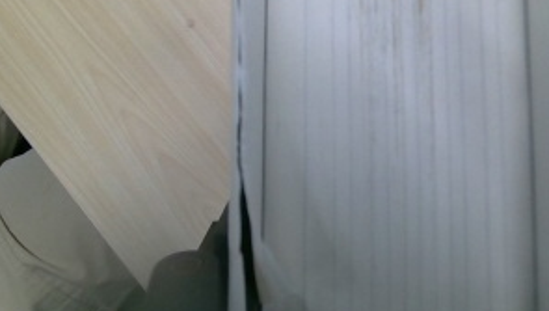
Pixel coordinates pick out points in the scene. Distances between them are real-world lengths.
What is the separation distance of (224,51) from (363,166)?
0.25m

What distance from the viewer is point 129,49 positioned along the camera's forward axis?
1.038ft

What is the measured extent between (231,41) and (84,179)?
5.89 inches

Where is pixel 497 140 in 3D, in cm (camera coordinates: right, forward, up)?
(3.8, 6.5, 0.3)

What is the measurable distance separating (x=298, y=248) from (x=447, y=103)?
3.6cm

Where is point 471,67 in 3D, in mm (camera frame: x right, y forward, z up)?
(34, 67, 15)

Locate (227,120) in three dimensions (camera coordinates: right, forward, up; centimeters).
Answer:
(-3.3, 30.0, 2.5)

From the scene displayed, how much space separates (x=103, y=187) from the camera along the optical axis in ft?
1.03

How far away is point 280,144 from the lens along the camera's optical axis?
0.07 metres

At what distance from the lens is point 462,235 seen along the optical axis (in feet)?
0.21

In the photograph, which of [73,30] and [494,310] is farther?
[73,30]

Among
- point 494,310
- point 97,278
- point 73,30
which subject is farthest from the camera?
point 97,278

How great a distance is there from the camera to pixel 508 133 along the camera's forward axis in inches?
2.56

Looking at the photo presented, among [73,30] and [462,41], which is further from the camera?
[73,30]

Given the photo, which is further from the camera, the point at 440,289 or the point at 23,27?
the point at 23,27

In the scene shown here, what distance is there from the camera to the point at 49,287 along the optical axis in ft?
1.29

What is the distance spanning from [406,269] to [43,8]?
0.35 metres

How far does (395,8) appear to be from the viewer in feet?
0.23

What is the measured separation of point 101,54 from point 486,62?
1.009 feet

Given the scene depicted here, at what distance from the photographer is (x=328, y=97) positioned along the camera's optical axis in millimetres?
70

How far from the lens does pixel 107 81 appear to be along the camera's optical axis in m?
0.32

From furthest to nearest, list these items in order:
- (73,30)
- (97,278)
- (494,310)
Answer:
(97,278) > (73,30) > (494,310)
